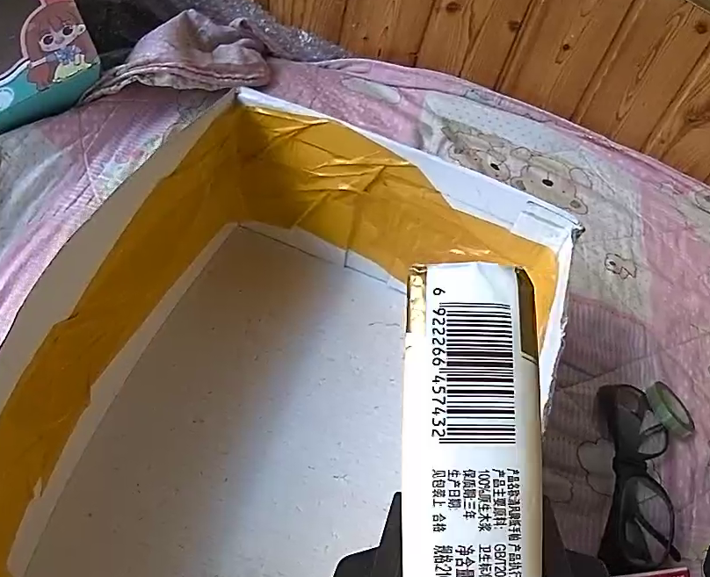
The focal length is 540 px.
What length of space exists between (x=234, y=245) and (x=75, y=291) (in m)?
0.156

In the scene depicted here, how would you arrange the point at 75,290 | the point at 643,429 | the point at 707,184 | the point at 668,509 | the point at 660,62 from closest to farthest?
the point at 75,290, the point at 668,509, the point at 643,429, the point at 660,62, the point at 707,184

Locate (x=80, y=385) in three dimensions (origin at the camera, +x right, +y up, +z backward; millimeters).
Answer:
(-158, -47, -274)

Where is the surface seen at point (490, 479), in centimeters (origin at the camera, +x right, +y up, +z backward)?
(2.1, -3.1, -8.1)

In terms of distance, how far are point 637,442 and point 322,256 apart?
25.8 centimetres

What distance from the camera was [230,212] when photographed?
385mm

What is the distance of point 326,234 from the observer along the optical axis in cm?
37.6

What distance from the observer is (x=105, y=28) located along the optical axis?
525 millimetres

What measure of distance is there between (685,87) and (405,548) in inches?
22.89

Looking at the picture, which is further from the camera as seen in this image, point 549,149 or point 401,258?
point 549,149

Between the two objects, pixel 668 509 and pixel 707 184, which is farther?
pixel 707 184

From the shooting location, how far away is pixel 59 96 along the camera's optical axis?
411 mm

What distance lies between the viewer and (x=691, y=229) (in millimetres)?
509

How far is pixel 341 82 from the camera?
0.559 m

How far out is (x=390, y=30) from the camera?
545 mm

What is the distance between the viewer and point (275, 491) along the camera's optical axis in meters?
0.288

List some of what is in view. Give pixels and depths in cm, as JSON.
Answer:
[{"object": "tissue pack", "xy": [475, 460], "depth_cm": 8.2}]

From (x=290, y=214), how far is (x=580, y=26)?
1.168 ft
